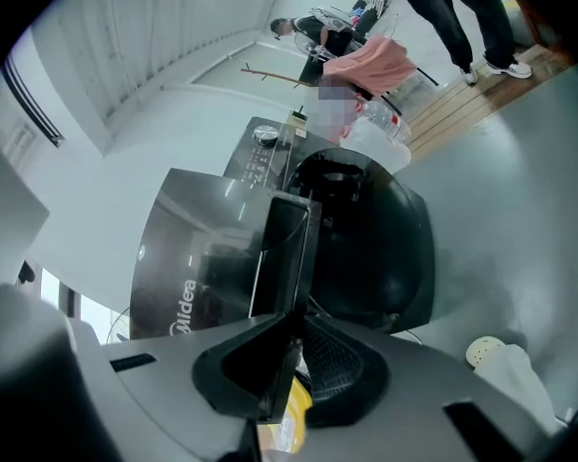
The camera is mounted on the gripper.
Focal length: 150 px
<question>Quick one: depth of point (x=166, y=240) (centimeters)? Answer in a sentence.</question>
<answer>The z-distance from the camera to point (x=166, y=240) is 11.0cm.</answer>
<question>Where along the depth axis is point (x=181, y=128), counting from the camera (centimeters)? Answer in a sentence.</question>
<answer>Point (x=181, y=128) sits 107.7cm from the camera.</answer>
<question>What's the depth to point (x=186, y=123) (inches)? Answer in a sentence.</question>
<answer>From the lens, point (x=186, y=123) is about 43.5in away.</answer>
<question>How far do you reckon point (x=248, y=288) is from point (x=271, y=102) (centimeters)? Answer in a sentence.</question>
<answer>Point (x=271, y=102) lies at a distance from point (x=248, y=288) of about 216.0cm.</answer>
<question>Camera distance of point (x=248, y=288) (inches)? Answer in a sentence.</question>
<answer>The depth of point (x=248, y=288) is 4.3in.</answer>
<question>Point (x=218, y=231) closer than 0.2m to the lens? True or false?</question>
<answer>true</answer>
